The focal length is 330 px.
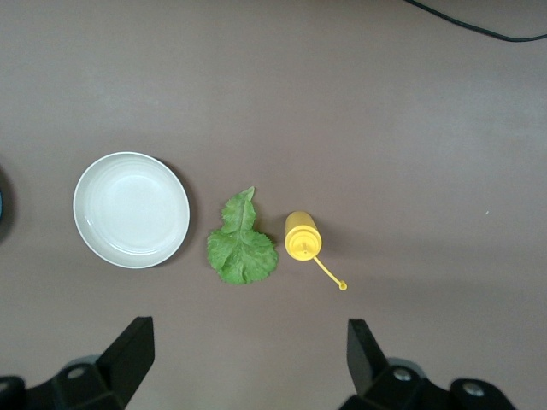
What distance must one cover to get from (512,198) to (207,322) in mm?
571

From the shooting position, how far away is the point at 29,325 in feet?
2.022

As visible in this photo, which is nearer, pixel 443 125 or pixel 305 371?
pixel 443 125

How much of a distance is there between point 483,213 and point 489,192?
3.7 cm

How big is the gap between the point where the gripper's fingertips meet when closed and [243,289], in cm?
43.9

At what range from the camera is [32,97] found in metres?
0.554

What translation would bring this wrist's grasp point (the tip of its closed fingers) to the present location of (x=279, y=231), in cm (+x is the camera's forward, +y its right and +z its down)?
(40.9, 1.7, -1.6)

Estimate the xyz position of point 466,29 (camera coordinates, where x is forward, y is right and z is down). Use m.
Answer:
(0.514, 0.299, -0.278)

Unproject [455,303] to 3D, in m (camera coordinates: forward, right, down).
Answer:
(0.580, 0.317, 0.172)

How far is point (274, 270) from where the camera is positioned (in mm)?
584

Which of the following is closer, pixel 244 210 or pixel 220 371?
pixel 244 210

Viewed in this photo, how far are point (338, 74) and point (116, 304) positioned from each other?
561 mm

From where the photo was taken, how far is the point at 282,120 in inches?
21.45

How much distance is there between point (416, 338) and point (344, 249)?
0.213 m

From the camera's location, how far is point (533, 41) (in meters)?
0.514

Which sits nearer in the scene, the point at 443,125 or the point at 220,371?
the point at 443,125

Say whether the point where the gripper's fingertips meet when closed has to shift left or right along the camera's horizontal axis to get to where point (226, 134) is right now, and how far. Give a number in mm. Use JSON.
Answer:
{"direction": "left", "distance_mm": 70}

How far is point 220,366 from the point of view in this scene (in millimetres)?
614

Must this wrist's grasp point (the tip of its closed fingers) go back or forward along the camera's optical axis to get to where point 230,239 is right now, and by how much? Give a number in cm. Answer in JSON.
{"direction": "forward", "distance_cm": 40.0}

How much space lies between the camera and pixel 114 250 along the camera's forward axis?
1.892 ft

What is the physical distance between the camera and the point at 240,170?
56.0 cm

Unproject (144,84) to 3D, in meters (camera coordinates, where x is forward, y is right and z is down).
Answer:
(0.544, -0.216, -0.201)

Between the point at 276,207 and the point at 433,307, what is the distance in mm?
331

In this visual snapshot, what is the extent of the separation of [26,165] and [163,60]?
0.305 meters

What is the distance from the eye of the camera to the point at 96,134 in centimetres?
55.9
